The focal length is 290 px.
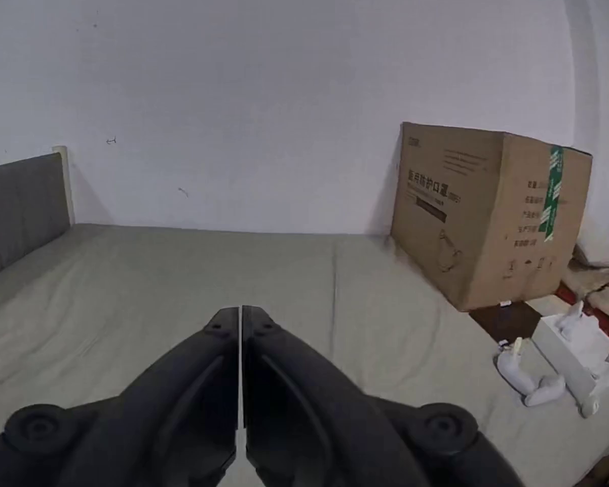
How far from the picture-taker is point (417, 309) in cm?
77.8

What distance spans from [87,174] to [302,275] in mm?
1038

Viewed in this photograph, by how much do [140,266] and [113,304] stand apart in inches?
8.62

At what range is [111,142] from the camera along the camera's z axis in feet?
3.189

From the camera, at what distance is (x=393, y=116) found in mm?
1116

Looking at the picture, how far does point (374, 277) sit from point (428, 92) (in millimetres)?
829

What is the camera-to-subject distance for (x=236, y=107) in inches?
39.78

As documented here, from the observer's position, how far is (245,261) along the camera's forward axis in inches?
37.75

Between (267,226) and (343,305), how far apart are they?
1.873 ft

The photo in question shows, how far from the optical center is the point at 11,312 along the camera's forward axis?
464mm

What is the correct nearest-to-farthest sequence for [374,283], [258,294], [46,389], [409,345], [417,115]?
[46,389] → [409,345] → [258,294] → [374,283] → [417,115]

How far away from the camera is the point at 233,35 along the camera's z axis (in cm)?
88.7

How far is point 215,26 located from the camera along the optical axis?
2.817 ft

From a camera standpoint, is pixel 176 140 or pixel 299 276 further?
pixel 176 140

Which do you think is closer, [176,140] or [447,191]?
[447,191]

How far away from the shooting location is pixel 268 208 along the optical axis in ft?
3.907

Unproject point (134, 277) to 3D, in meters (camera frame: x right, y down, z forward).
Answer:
(-0.503, 0.120, 0.763)

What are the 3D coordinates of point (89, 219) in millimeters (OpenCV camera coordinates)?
(-994, -80, 1087)

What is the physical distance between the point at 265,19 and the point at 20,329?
131.2 cm

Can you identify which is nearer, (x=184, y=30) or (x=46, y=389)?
(x=46, y=389)

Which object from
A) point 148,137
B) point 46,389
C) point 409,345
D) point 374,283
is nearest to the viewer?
point 46,389

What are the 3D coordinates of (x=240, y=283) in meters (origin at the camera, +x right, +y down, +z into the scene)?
(-0.181, 0.119, 0.825)

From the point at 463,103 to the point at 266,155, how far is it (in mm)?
960
